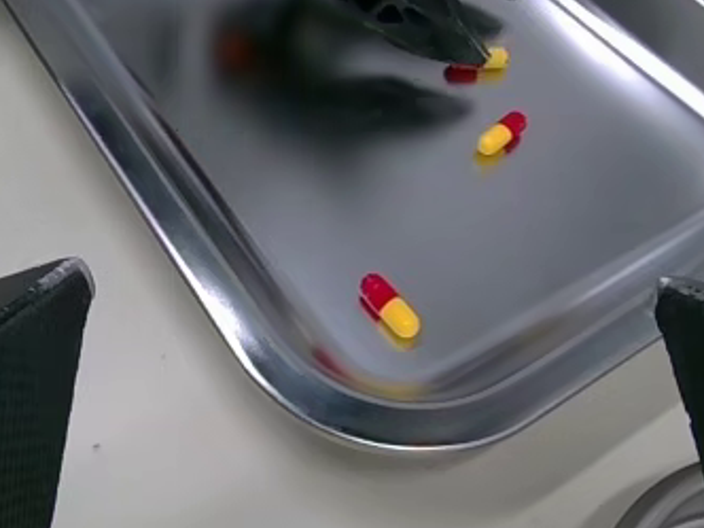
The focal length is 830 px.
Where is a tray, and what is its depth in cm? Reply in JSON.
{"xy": [690, 147], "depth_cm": 27.2}
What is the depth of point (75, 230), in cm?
24.5
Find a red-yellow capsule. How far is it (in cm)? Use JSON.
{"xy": [380, 295], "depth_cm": 22.9}
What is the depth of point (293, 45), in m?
0.293
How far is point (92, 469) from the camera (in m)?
0.203
